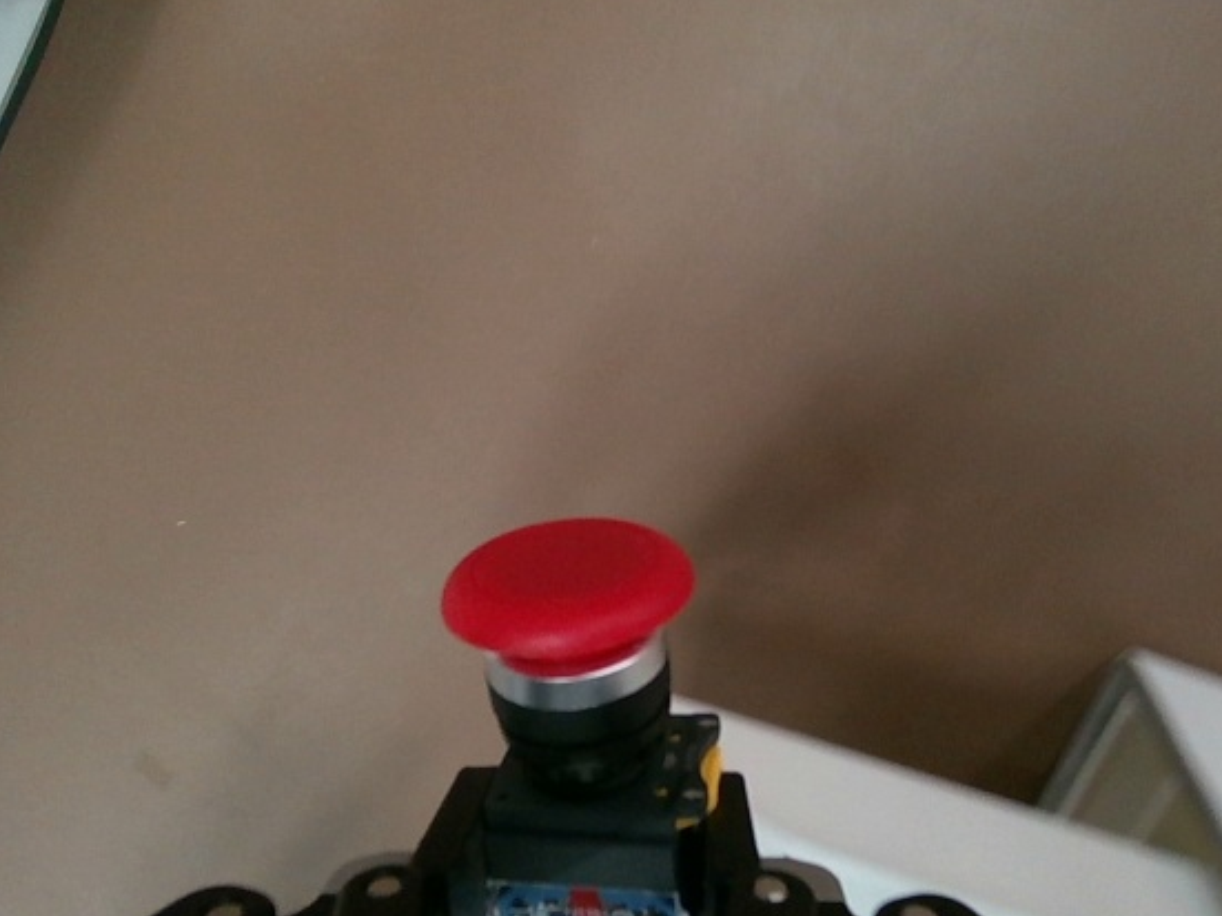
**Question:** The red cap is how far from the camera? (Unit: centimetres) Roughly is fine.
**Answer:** 13 cm

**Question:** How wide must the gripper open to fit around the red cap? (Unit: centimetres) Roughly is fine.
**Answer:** 4 cm

